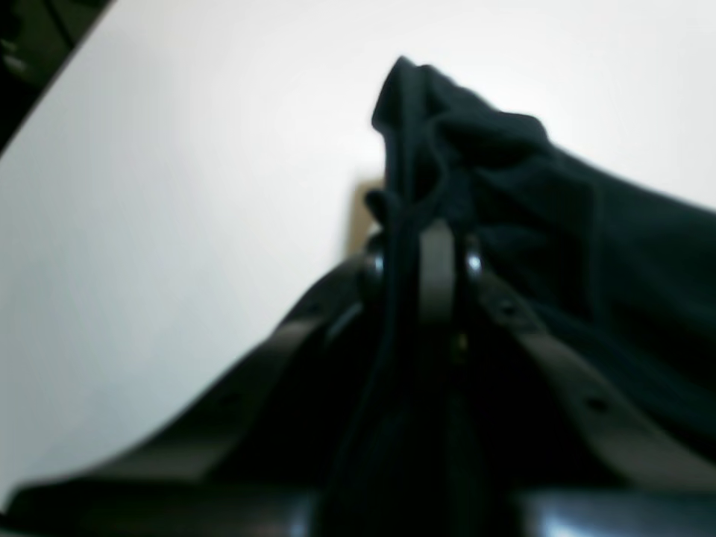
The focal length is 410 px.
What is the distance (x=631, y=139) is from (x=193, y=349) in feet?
0.84

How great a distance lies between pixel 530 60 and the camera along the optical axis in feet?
0.73

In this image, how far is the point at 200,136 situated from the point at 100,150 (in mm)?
53

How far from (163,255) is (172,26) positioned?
13.8 cm

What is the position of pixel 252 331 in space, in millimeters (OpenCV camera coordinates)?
(-51, 31, 209)

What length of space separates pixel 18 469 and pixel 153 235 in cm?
12.1

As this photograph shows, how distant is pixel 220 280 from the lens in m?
0.22

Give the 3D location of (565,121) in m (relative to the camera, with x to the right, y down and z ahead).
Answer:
(0.115, -0.082, 0.212)

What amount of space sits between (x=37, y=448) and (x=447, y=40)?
0.966 feet

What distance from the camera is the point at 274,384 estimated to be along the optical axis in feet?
0.21

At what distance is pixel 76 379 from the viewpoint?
0.21m

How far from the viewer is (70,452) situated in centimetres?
20.1

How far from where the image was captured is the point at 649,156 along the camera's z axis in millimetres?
202

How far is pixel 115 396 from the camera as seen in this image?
207 mm

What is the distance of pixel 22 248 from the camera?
0.750 feet

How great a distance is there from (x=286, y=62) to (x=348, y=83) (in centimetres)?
3.8

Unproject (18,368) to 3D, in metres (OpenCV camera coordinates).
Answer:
(-0.160, 0.048, 0.213)

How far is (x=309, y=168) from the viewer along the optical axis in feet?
0.74
